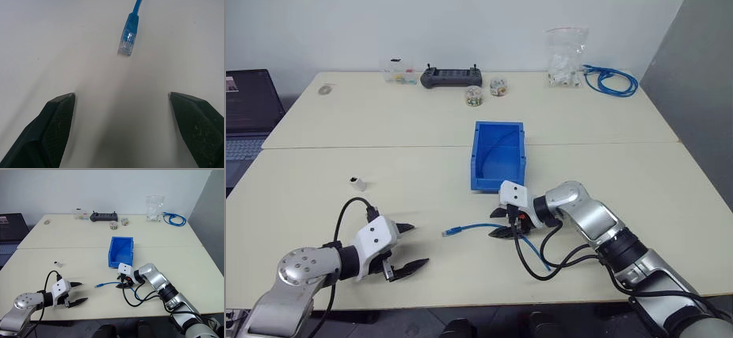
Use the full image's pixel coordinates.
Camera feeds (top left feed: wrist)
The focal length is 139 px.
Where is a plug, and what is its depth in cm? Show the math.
Position in the image: (129, 36)
Endpoints: (124, 54), (134, 13)
Span in pixels = √((134 − 124)² + (54 − 13)²) = 42 px
Real span ≈ 3.6 cm
Depth = focal length × real span / span in pixels = 139 × 3.6 / 42 = 11.9 cm
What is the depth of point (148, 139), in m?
0.090
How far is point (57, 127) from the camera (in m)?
0.069
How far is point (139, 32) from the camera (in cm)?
12.2
